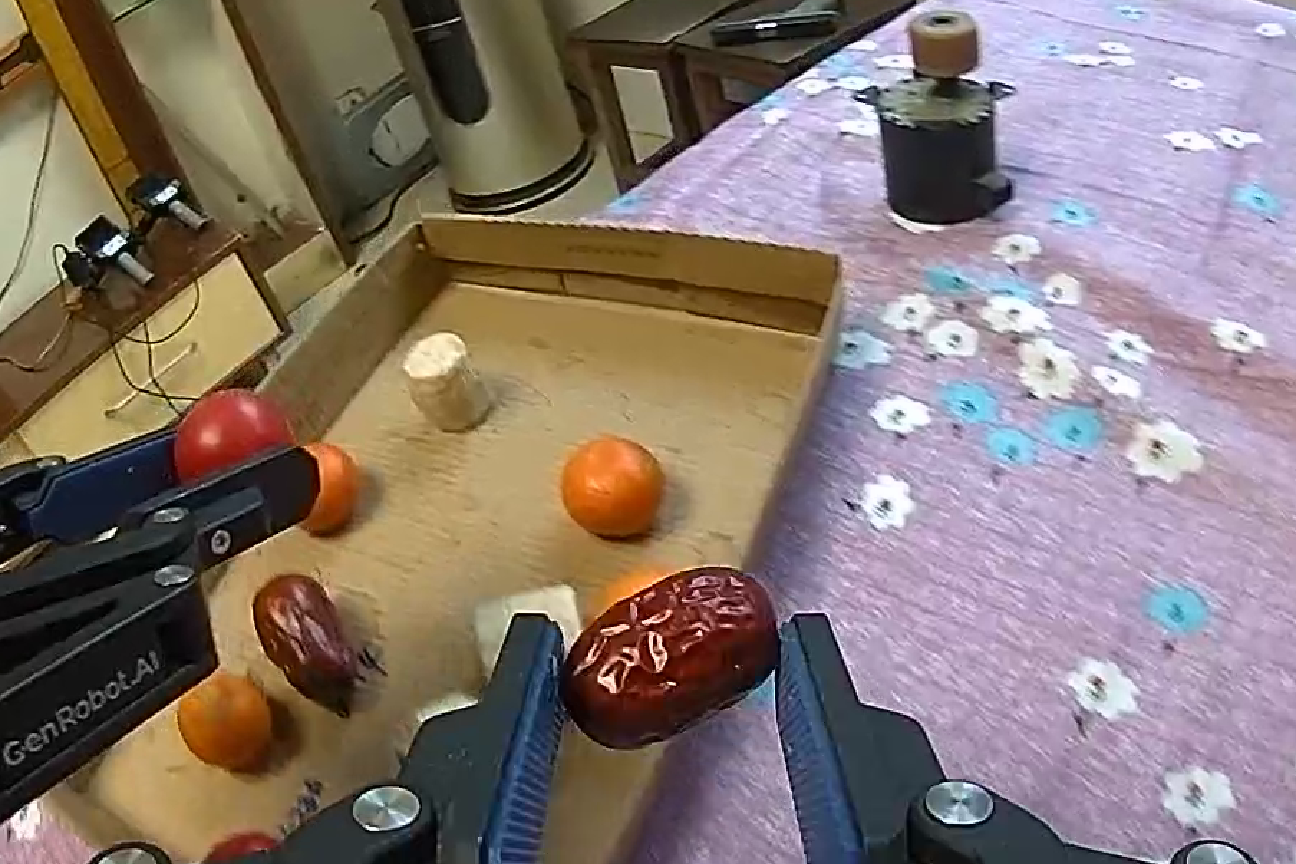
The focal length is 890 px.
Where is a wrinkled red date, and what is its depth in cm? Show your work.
Location: (683, 645)
Opposite edges: (636, 594), (701, 718)
Span in the image = √((701 − 636)² + (718 − 594)²) = 140 px
Real span ≈ 2.0 cm
Distance from the camera = focal length × real span ÷ span in the image = 890 × 2.0 ÷ 140 = 12.7 cm
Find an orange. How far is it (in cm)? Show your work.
Location: (612, 484)
Opposite edges: (561, 487), (663, 487)
Span in the image = 663 − 561 = 102 px
Real span ≈ 3.3 cm
Distance from the camera = focal length × real span ÷ span in the image = 890 × 3.3 ÷ 102 = 28.8 cm
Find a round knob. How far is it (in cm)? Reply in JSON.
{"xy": [946, 49], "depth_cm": 35.9}
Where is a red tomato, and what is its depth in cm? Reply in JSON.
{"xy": [228, 425], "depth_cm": 18.9}
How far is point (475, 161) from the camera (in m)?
2.016
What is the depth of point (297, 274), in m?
1.988
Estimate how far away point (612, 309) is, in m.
0.385
